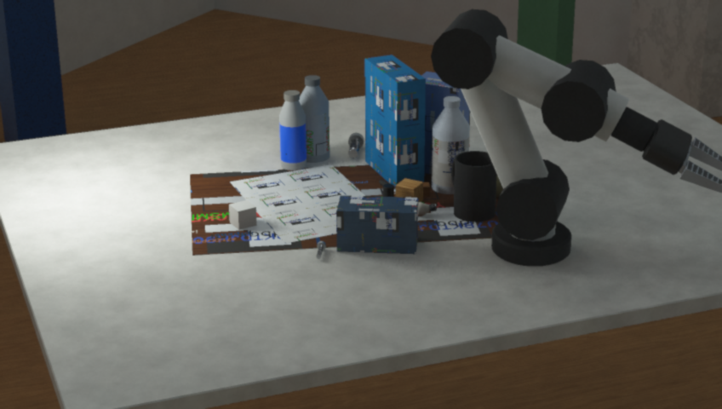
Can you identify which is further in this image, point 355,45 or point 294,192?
point 355,45

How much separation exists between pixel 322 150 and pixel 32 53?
1.93m

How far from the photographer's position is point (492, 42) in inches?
90.81

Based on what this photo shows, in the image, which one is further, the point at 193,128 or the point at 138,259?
the point at 193,128

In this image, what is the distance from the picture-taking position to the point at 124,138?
2959 mm

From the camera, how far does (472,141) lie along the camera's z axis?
2.94m

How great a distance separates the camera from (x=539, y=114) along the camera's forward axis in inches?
121.00

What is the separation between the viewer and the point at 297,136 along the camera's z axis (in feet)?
9.09

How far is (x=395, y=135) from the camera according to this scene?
266.7cm

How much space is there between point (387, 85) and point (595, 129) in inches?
20.01

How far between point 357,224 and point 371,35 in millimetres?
3751

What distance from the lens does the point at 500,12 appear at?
18.949ft

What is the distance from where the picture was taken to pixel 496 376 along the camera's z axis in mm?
3553

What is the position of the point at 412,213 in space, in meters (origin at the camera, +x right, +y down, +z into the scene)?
(0.087, 0.015, 2.424)

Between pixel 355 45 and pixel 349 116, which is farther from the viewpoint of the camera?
pixel 355 45

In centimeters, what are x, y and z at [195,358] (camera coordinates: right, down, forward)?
(-24.7, 22.9, 214.0)

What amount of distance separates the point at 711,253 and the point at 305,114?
81.9cm
